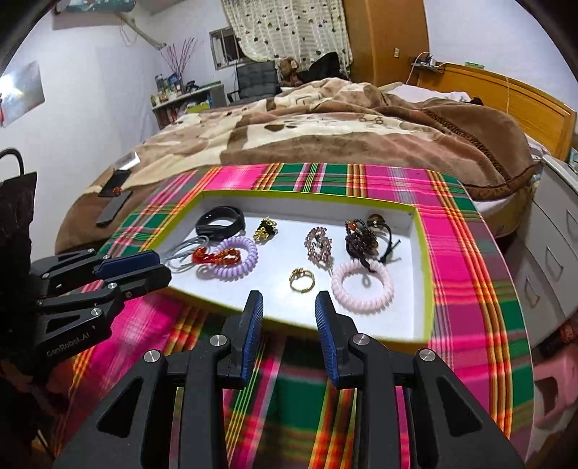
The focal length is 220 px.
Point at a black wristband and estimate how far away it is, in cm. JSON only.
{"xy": [213, 232], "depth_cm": 25.0}
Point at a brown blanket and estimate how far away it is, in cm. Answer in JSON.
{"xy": [332, 119], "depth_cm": 77.5}
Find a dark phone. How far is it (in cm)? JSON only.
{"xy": [107, 215], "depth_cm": 49.1}
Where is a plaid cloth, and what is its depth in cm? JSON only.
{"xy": [289, 419], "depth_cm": 11.8}
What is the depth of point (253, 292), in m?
0.12
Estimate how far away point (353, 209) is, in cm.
24.0
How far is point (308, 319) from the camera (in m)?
0.17
